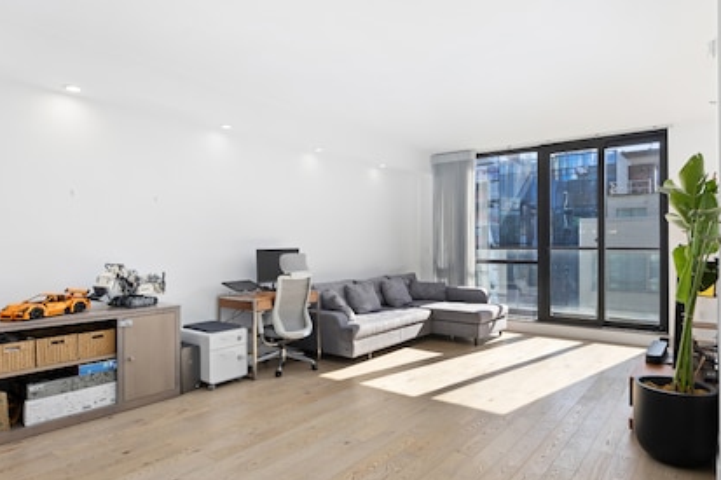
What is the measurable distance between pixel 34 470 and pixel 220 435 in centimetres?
104

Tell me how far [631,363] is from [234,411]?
4.07m

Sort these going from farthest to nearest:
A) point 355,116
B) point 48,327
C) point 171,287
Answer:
point 355,116
point 171,287
point 48,327

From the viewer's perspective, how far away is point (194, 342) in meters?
4.21

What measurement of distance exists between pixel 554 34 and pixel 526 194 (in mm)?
3955

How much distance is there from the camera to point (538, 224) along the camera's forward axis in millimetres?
6794

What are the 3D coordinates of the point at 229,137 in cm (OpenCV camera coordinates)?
(-141, -111, 497)

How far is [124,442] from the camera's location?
2993 mm

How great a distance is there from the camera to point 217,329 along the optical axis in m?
4.30

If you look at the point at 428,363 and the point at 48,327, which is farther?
the point at 428,363

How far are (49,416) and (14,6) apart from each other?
8.96 ft

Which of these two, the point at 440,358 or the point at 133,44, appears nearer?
the point at 133,44

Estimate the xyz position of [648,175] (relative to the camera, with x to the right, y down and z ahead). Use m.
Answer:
(3.78, -0.84, 6.06)

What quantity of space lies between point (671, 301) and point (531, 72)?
350 centimetres

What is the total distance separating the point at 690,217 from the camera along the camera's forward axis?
253 centimetres

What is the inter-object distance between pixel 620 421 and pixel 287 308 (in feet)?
9.74

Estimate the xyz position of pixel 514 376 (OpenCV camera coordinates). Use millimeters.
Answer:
(1485, 1321, 4441)

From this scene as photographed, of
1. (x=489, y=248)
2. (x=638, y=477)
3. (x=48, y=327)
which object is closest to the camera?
(x=638, y=477)

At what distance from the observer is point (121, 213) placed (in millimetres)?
4065

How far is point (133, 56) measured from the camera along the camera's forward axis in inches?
147

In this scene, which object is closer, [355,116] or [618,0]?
[618,0]

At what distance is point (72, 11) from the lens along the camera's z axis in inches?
119

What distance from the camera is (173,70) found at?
13.3 ft
